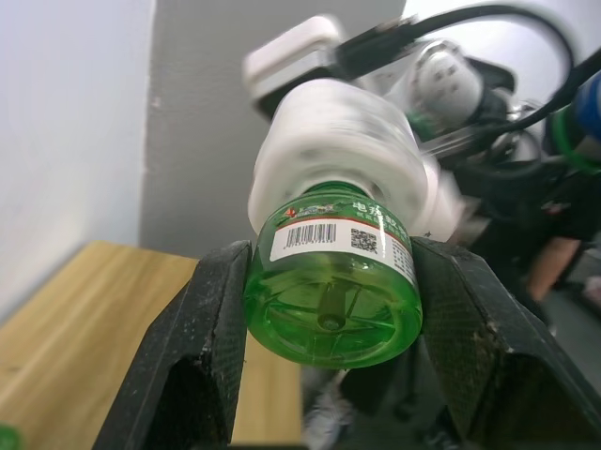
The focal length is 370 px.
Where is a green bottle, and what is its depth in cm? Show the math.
Position in the image: (332, 297)
Opposite edges: (245, 291), (411, 263)
Apparent span = √((411 − 245)² + (291 − 263)²) = 168 px
Physical span ≈ 3.7 cm
Depth = focal length × physical span / apparent span = 370 × 3.7 / 168 = 8.1 cm
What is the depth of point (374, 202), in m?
0.09
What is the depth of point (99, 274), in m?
0.50
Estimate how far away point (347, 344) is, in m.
0.09
